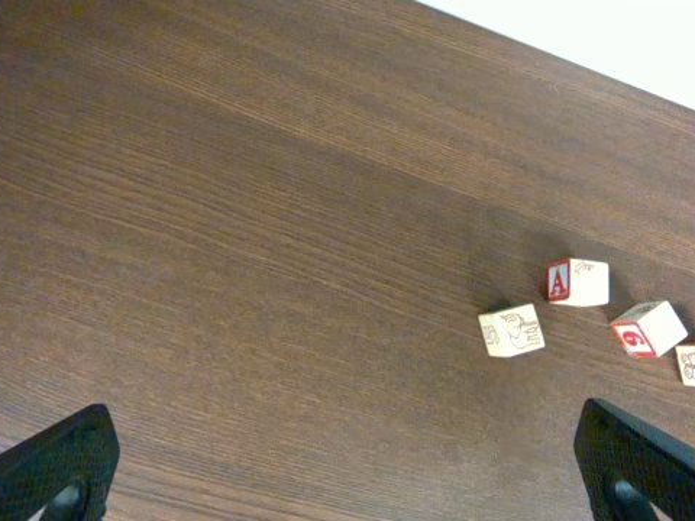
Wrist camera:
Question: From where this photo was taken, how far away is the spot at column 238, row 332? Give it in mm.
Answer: 323

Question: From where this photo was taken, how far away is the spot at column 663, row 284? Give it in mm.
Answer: 377

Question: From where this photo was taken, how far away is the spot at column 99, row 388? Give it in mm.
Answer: 304

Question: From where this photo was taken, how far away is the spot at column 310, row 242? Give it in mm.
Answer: 342

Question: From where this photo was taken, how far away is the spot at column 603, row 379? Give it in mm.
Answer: 354

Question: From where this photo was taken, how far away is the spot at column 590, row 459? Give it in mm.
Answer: 90

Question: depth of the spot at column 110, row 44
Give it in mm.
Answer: 347

